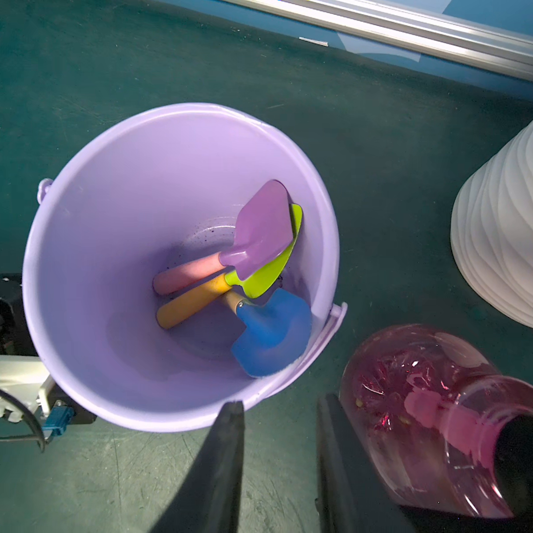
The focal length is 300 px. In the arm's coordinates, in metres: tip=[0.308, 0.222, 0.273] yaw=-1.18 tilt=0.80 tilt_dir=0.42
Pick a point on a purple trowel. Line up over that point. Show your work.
Purple trowel: pixel (261, 231)
Spot straight below the gripper: (272, 394)
Error right in the image ≈ -0.010 m
Error up in the image ≈ 0.115 m
Image right, in the arm's axes = (cos(yaw), sin(yaw)) = (cos(-1.18), sin(-1.18)) = (0.381, -0.925)
Image up, in the arm's axes = (-sin(yaw), cos(yaw)) = (0.925, 0.381)
Move = error right * image right + error up * image up = -0.010 * (0.381, -0.925) + 0.115 * (0.925, 0.381) = (0.103, 0.053) m
New position = tip + move = (0.308, 0.222) + (0.103, 0.053) = (0.411, 0.275) m
Distance to move = sqrt(0.103^2 + 0.053^2) = 0.116 m
Lined up before moving (within 0.02 m)? 0.116 >= 0.02, so no
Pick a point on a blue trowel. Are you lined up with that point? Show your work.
Blue trowel: pixel (272, 332)
Spot straight below the gripper: (272, 394)
Error right in the image ≈ 0.001 m
Error up in the image ≈ 0.033 m
Image right, in the arm's axes = (cos(yaw), sin(yaw)) = (cos(-1.18), sin(-1.18)) = (0.381, -0.925)
Image up, in the arm's axes = (-sin(yaw), cos(yaw)) = (0.925, 0.381)
Move = error right * image right + error up * image up = 0.001 * (0.381, -0.925) + 0.033 * (0.925, 0.381) = (0.031, 0.012) m
New position = tip + move = (0.308, 0.222) + (0.031, 0.012) = (0.339, 0.234) m
Distance to move = sqrt(0.031^2 + 0.012^2) = 0.033 m
Lined up (within 0.02 m)? 0.033 >= 0.02, so no
